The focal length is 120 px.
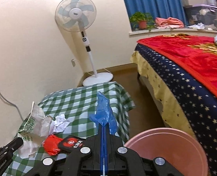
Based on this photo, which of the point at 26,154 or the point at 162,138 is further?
the point at 162,138

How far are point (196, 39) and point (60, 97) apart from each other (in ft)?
3.639

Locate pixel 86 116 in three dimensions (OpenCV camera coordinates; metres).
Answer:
(-0.080, 0.105, 0.430)

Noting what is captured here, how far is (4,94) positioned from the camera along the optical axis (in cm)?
40.4

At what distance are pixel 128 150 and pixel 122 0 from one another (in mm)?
1668

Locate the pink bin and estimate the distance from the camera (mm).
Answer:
[167,153], 322 mm

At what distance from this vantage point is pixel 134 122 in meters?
0.851

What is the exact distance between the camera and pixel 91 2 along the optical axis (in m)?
1.027

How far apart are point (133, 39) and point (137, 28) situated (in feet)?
1.074

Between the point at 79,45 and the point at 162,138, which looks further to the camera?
the point at 79,45

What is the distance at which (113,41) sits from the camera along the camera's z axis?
4.963 feet

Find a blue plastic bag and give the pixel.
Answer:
[104, 112]

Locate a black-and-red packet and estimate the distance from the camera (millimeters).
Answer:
[72, 143], 317 millimeters

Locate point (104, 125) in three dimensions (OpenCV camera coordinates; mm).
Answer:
(-4, 37, 116)

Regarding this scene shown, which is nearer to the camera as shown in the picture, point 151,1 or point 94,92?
point 94,92

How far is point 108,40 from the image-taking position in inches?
59.03

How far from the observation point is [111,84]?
59.6 centimetres

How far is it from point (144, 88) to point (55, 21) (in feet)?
3.863

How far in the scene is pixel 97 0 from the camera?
1239 mm

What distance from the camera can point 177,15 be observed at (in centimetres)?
174.0
